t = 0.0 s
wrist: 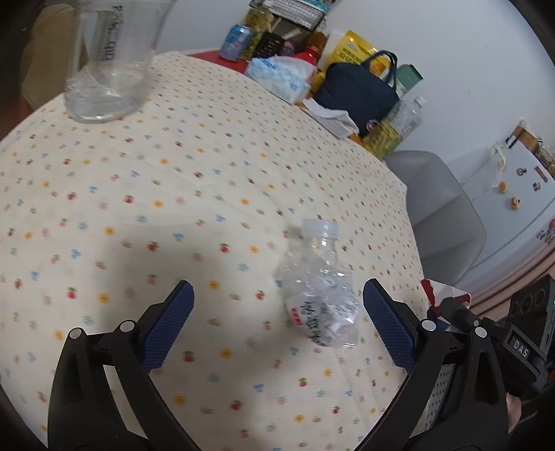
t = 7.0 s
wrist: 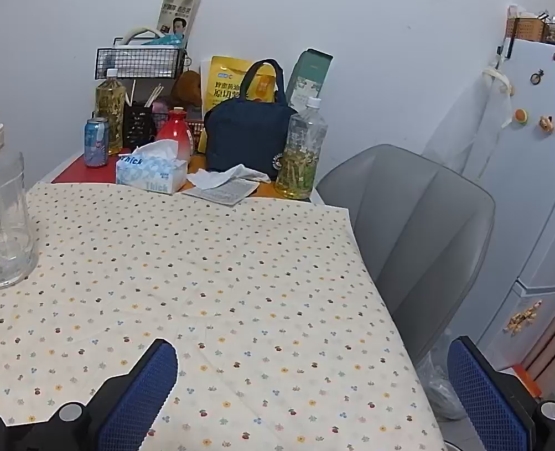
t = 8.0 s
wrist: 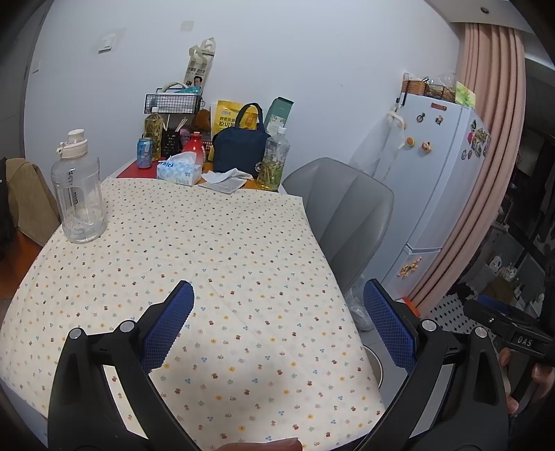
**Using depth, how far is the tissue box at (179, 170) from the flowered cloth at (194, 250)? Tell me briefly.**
33.0 centimeters

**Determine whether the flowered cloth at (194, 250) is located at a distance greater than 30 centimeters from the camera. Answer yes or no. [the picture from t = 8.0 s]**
Yes

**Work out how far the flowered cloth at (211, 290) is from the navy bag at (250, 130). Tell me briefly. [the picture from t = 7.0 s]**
approx 45.4 centimeters

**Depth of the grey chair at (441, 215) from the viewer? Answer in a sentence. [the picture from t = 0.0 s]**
The grey chair at (441, 215) sits about 54.3 centimeters away.

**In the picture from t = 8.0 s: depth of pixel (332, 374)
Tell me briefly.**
Somewhere near 25.2 centimeters.

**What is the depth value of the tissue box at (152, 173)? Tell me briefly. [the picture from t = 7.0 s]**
Maybe 65.0 centimeters.

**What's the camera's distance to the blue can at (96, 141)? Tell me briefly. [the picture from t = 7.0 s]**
Around 71.6 centimeters.

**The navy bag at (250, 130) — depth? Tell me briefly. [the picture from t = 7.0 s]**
77.9 centimeters.

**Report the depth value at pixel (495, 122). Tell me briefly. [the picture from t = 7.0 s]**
103.4 centimeters or so.

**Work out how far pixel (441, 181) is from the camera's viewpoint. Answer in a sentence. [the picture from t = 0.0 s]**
The depth is 55.4 centimeters.

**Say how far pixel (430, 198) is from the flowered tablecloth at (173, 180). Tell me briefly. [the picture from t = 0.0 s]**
Looks like 72.3 centimeters.

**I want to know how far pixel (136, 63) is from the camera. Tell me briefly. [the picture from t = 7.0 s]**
83.7 centimeters from the camera.

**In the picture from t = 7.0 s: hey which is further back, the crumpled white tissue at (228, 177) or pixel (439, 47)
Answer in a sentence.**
That's pixel (439, 47).

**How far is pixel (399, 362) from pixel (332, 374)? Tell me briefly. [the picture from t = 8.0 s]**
Looks like 25.7 centimeters.

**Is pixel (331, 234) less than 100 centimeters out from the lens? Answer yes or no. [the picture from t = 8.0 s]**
Yes

